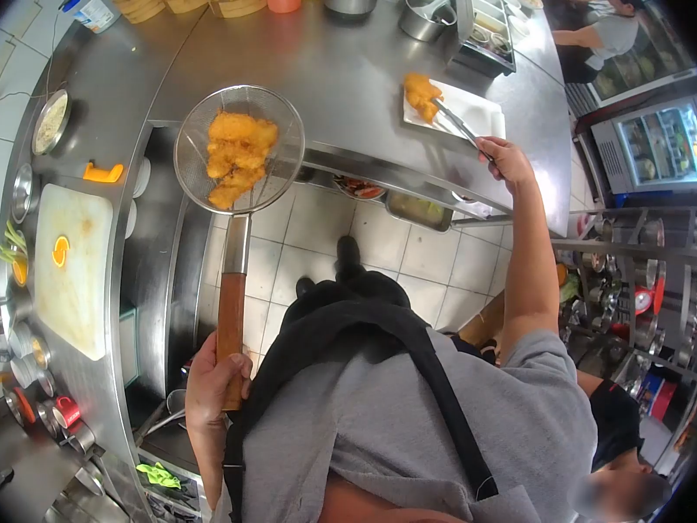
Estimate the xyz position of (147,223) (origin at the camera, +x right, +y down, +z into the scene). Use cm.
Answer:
(-69.8, -13.1, 73.5)

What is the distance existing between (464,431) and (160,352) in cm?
103.5

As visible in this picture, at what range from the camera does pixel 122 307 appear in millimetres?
720

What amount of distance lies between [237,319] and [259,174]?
245mm

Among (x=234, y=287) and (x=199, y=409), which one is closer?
(x=199, y=409)

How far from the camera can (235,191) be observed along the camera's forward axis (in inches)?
16.38

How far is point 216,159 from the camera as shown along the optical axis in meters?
0.41

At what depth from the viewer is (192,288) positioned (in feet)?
3.44

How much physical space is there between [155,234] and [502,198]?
3.390 feet

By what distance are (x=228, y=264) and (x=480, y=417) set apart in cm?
37.4

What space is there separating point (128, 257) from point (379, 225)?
113.7cm

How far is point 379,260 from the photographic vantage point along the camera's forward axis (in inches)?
52.98

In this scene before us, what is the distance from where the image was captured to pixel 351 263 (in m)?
1.25

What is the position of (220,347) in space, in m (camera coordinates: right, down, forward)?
(-0.170, 0.116, 0.317)

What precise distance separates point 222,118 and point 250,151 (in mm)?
80

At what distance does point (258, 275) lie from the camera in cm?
130.7

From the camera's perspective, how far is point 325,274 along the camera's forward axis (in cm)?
133.3

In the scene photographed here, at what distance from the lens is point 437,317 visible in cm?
141.9

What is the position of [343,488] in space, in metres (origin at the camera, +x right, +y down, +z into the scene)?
(-0.001, 0.163, 0.141)
